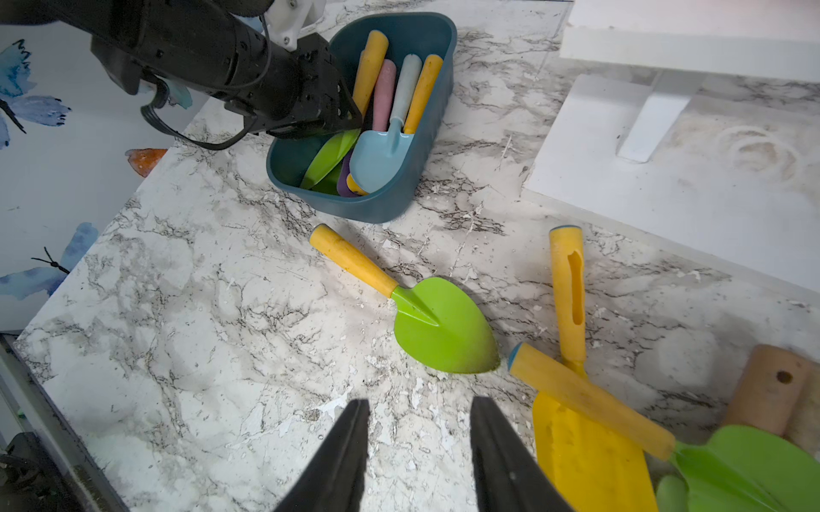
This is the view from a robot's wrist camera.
Input: If the picture were mirrored top-to-bottom, would the yellow shovel then sit nearer the top edge than the yellow handle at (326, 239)?
Output: yes
Input: Sorting the yellow handle and the yellow shovel by pixel x in descending order, which comes first, the yellow shovel or the yellow handle?
Output: the yellow shovel
Input: Sweeping your eyes right to left across the picture, which one do you see second, the yellow shovel or the yellow handle?
Output: the yellow handle
